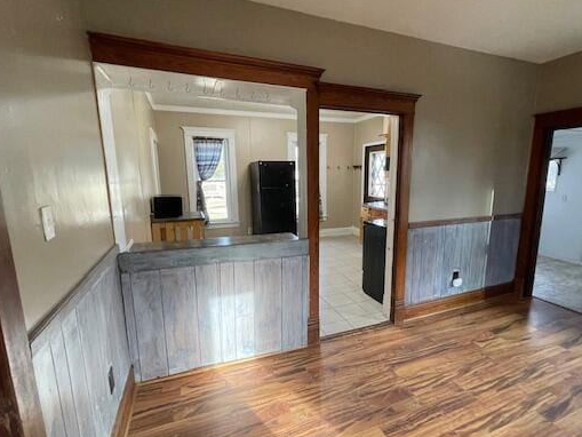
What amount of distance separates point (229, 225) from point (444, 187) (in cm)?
411

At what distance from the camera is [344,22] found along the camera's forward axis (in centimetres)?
231

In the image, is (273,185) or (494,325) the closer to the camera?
(494,325)

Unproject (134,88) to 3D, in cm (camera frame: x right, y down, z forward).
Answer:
(-103, -86, 215)

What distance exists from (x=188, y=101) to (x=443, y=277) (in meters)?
4.49

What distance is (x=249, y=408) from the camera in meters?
1.88

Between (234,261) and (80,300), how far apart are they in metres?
1.03

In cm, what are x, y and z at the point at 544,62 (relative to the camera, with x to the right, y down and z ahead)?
(267, -163, 299)

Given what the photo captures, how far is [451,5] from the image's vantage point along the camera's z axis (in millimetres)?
2035

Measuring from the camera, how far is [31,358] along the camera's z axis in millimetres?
884

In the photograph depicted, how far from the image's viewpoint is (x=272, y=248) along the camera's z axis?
7.59 ft

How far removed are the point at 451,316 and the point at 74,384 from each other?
9.99 feet

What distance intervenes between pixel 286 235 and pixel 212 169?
3654 millimetres

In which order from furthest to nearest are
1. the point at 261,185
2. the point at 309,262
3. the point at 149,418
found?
the point at 261,185
the point at 309,262
the point at 149,418

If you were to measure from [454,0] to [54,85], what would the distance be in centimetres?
233

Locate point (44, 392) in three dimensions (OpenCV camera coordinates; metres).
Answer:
(-0.75, 0.54, 0.98)

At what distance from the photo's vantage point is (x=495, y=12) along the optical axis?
2.09m

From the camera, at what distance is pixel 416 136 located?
8.73 ft

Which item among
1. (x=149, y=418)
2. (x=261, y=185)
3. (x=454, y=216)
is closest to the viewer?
(x=149, y=418)

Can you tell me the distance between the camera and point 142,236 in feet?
11.0

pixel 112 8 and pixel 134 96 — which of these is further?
pixel 134 96

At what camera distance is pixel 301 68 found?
7.11ft

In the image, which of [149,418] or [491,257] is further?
[491,257]
